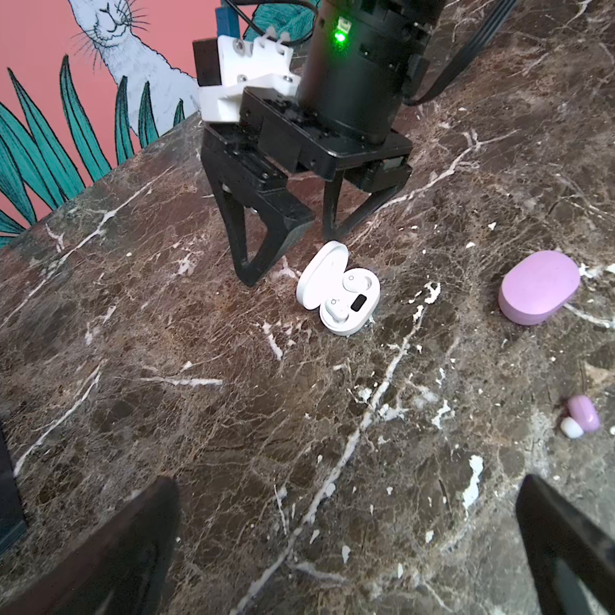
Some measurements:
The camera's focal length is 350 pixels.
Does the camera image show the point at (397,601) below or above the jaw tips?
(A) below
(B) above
(A)

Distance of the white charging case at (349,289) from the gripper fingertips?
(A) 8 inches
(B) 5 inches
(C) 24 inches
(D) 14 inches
(A)

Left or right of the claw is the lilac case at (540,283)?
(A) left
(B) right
(B)

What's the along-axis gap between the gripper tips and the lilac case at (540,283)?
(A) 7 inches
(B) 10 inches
(A)

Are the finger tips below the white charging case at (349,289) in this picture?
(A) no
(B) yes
(B)

